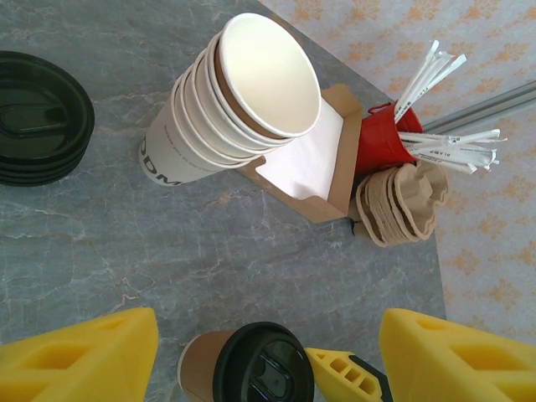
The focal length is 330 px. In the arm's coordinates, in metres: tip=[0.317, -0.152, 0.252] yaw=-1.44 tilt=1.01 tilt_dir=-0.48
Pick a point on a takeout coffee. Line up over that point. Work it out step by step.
Takeout coffee: pixel (201, 364)
Going straight down, the gripper lands at: (73, 315)
Offset right in the picture ≈ 0.088 m
Offset up in the picture ≈ -0.039 m
Picture right, in the arm's axes = (cos(yaw), sin(yaw)) = (cos(-1.44), sin(-1.44)) = (0.130, -0.991)
Picture up, in the arm's axes = (-sin(yaw), cos(yaw)) = (0.991, 0.130)
Move = offset right · picture right + offset up · picture up = 0.088 · (0.130, -0.991) + (-0.039) · (0.991, 0.130) = (-0.027, -0.092) m
Target = tip + move = (0.317, -0.152) + (-0.027, -0.092) = (0.290, -0.244) m
Distance to move = √((-0.027)² + (-0.092)²) = 0.096 m
Lined up already (within 0.02 m)? 0.096 ≥ 0.02, so no
